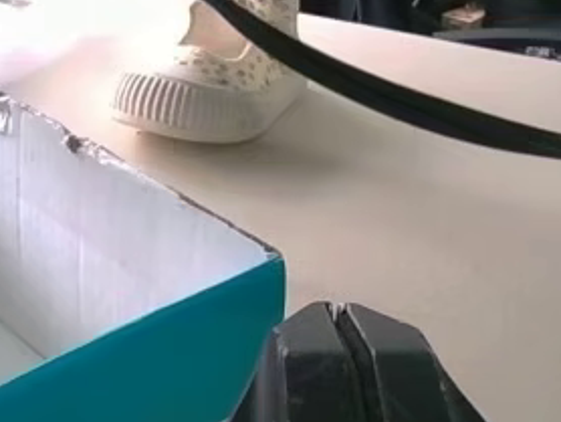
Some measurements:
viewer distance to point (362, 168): 442 mm
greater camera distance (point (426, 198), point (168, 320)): point (426, 198)
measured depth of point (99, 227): 222 mm
